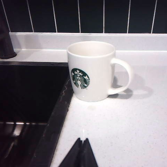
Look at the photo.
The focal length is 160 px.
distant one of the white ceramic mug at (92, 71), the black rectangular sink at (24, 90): black rectangular sink
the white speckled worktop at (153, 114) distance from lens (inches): 10
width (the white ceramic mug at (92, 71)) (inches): 4
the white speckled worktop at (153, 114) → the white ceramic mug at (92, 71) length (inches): 5
